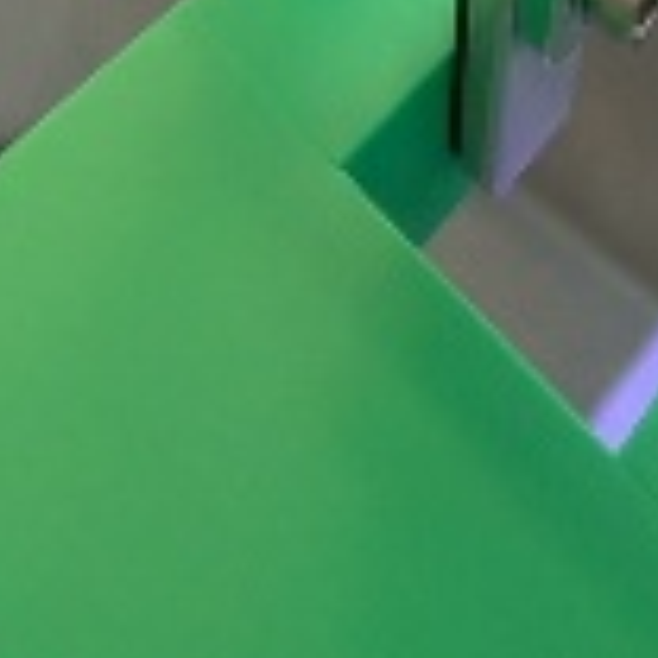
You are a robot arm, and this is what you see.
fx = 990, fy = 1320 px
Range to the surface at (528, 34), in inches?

4.7

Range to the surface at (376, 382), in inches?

4.2

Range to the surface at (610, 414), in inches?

12.2

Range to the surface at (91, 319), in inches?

4.3

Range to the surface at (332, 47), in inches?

4.9

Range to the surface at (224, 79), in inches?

4.9

